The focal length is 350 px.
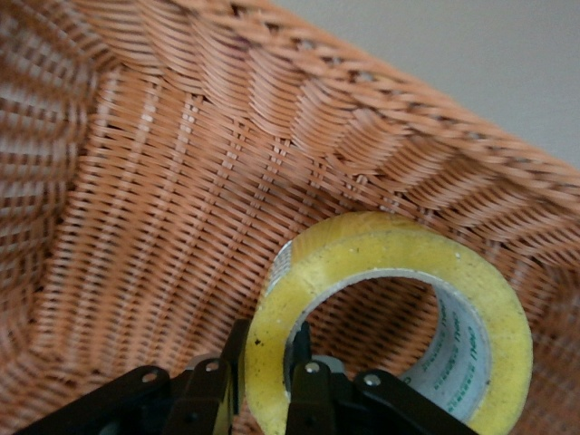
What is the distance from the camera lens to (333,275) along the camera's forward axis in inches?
5.23

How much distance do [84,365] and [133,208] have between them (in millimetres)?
103

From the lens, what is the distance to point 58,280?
0.197 meters

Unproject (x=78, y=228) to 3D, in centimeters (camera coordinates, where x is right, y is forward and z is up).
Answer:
(-11.7, 19.1, -0.4)

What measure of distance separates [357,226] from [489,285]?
2.10 inches

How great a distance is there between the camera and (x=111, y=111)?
178 mm

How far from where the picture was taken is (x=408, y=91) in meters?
0.128

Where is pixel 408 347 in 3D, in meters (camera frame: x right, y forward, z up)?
(0.070, 0.212, -0.077)

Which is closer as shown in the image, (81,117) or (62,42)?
(62,42)

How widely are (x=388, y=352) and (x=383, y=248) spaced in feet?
0.362

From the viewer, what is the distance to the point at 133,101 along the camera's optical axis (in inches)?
6.98

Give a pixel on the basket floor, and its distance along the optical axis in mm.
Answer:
[164, 208], 190 mm

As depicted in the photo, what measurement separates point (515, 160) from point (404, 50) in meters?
0.083

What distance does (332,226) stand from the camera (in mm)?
158

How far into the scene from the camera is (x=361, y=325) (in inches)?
8.21

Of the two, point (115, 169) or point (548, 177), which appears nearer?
point (548, 177)

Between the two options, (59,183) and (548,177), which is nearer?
(548,177)

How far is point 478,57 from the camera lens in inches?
7.11
